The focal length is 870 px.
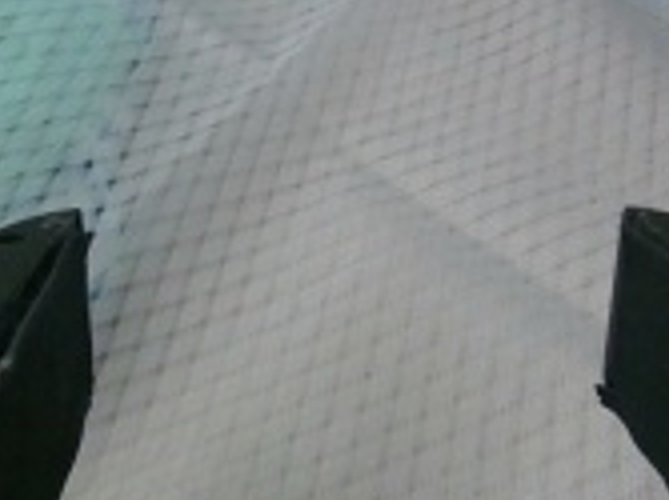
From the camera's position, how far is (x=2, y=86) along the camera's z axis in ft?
0.688

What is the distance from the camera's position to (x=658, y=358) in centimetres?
9.2

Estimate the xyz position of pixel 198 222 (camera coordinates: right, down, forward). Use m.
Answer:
(-0.033, -0.007, 0.205)

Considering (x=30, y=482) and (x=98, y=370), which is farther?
(x=98, y=370)

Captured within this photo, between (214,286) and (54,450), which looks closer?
(54,450)

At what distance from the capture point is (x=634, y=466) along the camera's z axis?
0.177 m

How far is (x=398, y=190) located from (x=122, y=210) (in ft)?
0.218

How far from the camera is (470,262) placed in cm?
20.2

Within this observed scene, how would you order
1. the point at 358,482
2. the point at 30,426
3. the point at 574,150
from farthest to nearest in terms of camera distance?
the point at 574,150
the point at 358,482
the point at 30,426

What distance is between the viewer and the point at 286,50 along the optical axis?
0.235m

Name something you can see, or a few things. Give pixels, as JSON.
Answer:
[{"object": "white mesh bag", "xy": [398, 86]}]

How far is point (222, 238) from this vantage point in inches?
8.01

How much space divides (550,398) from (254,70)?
0.112 metres

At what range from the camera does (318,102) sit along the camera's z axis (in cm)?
22.6

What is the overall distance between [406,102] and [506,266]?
54 mm

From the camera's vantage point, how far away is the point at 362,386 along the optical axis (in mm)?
185

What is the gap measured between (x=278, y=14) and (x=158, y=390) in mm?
115

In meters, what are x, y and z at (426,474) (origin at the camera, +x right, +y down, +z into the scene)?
(0.018, 0.044, 0.176)
